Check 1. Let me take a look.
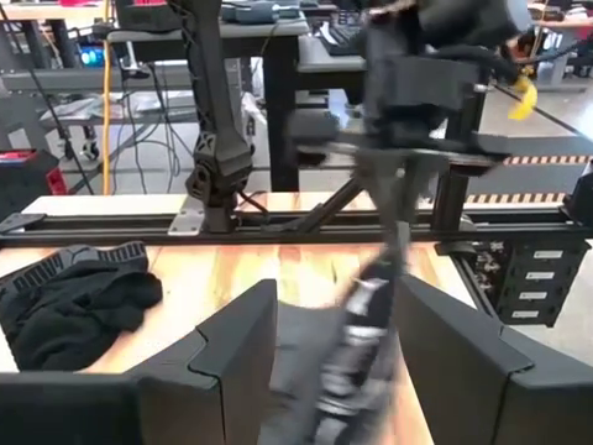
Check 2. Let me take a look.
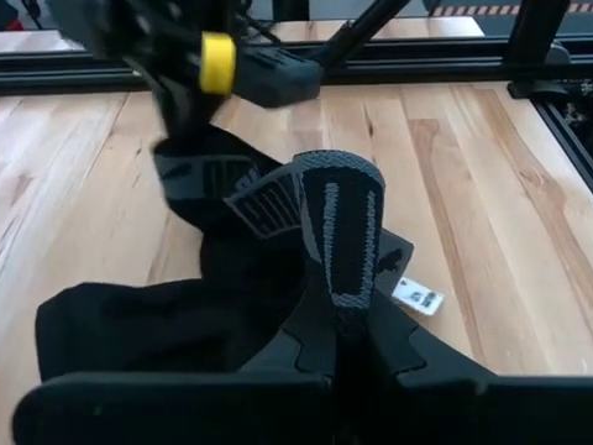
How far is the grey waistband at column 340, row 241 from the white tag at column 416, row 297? 8.3 inches
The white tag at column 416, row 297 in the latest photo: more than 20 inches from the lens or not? no
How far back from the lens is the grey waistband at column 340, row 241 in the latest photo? 3.4 inches
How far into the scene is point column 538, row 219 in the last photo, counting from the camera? 12.6 inches
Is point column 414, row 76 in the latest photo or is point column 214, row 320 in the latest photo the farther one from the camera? point column 414, row 76 in the latest photo
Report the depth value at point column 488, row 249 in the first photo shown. 25.8 inches
